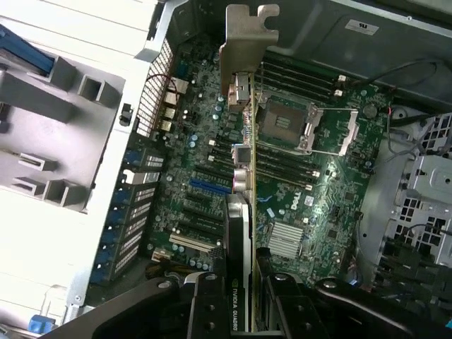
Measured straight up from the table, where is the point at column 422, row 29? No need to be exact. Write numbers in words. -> six inches
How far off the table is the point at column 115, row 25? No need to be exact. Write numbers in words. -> zero inches
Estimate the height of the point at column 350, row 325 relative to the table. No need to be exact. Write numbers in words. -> thirteen inches
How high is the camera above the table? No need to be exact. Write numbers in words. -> sixteen inches
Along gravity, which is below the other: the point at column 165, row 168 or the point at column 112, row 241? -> the point at column 165, row 168
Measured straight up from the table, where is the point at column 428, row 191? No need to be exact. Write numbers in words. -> four inches
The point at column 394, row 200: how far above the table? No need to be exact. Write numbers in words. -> zero inches
